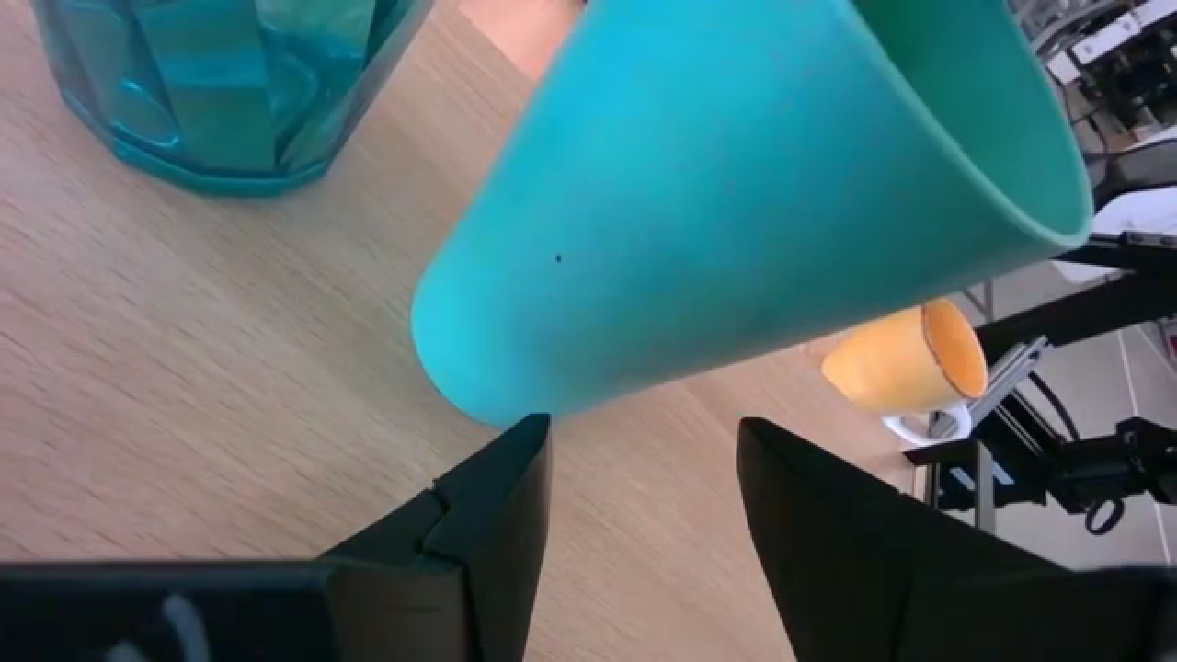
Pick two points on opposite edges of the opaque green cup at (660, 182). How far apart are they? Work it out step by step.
Actual span ~ 12.1 cm
Endpoints: (441, 252), (1037, 64)
Span in pixels = sqrt((1037 - 441)**2 + (252 - 64)**2) = 625 px
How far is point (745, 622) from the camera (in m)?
0.194
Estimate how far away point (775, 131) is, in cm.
6.5
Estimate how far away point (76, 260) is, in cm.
12.4
